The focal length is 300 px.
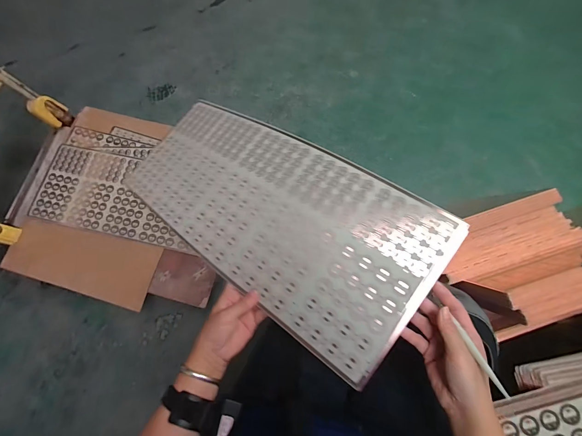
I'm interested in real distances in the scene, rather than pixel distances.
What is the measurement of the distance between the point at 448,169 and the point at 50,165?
4.343 feet

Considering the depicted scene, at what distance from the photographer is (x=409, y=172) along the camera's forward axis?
42.20 inches

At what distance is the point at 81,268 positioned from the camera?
2.855 ft

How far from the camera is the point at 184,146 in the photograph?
0.634 metres

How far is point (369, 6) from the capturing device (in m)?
1.258

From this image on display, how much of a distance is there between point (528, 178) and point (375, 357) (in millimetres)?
1066

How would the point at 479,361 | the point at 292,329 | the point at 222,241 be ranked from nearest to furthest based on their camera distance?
the point at 479,361 → the point at 292,329 → the point at 222,241

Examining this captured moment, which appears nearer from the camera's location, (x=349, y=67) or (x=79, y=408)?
(x=79, y=408)

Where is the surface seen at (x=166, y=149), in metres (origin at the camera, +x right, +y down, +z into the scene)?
(-0.272, -0.149, 0.651)

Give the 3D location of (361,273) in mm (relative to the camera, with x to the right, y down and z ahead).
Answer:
(96, 76, 407)

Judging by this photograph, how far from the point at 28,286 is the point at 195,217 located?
0.913 metres

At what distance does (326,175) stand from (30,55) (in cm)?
161.3

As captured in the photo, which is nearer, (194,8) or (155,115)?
(155,115)

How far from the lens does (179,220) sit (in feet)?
1.730

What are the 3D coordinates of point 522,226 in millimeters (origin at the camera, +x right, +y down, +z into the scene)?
(496, 17, 638)

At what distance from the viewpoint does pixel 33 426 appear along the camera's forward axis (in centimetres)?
88.9

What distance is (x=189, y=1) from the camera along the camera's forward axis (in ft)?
4.481

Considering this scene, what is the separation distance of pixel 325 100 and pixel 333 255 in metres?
0.930

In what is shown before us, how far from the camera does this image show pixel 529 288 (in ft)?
1.616

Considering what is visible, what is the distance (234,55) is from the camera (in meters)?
1.262

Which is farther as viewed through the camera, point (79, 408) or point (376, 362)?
point (79, 408)

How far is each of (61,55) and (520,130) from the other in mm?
1922

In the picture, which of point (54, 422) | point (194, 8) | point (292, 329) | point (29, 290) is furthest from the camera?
point (194, 8)
